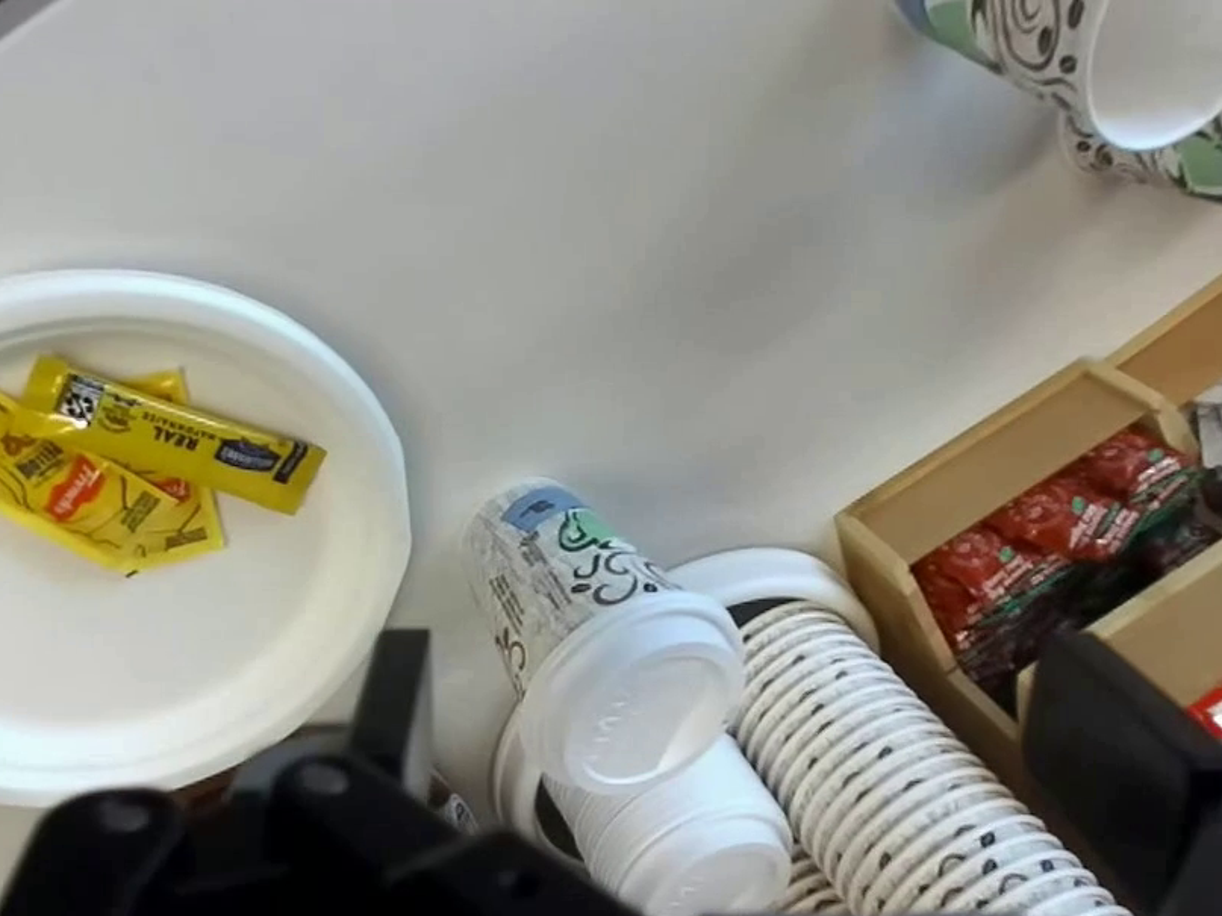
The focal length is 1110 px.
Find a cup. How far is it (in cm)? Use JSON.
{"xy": [615, 645], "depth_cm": 38.6}
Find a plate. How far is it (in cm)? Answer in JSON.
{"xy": [31, 679], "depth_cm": 42.9}
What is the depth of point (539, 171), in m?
0.398
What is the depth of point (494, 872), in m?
0.093
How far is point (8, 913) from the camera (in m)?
0.095
